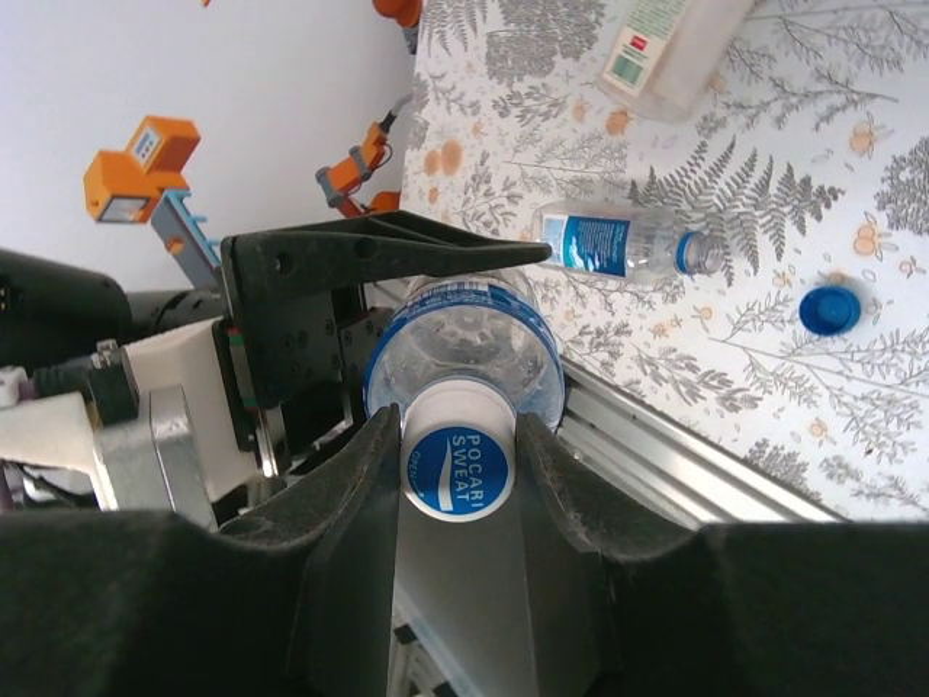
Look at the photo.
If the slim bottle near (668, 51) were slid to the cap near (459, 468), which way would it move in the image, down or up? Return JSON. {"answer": "down"}
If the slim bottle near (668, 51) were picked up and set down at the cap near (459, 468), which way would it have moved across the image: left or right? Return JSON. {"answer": "left"}
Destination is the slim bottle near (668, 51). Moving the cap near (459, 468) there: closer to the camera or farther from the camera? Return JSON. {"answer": "farther"}
